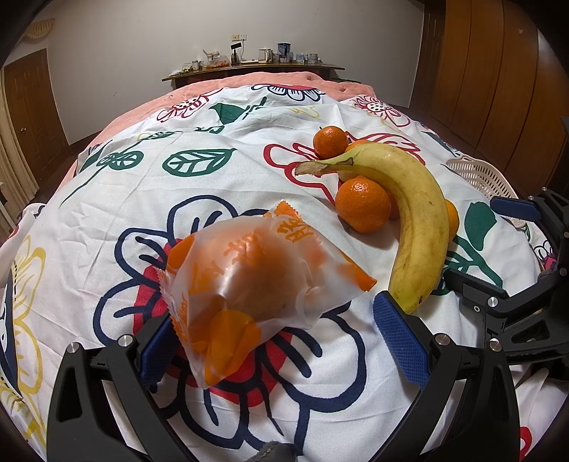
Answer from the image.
Q: Length of the straight line joining the spot at 463,269 and the spot at 425,178?
(a) 38 mm
(b) 74 mm
(c) 291 mm
(d) 147 mm
A: (b)
Q: how far is the spot at 320,302 from the spot at 211,141 in real life
(a) 97 mm
(b) 340 mm
(c) 181 mm
(d) 639 mm
A: (c)
Q: depth of the spot at 296,150
(a) 226 mm
(b) 109 mm
A: (a)
Q: So how far away from us is the spot at 130,324 in this picture?
(a) 81 mm
(b) 37 mm
A: (a)
Q: How far into the scene is the spot at 211,141, counting from the camera?
(a) 127 mm
(b) 291 mm
(c) 192 mm
A: (c)
Q: Looking at this photo, what's the depth of the spot at 320,302?
(a) 83 mm
(b) 43 mm
(c) 22 mm
(d) 11 mm
A: (a)
Q: Camera-to-spot at 425,178 range?
(a) 231 mm
(b) 471 mm
(c) 113 mm
A: (c)
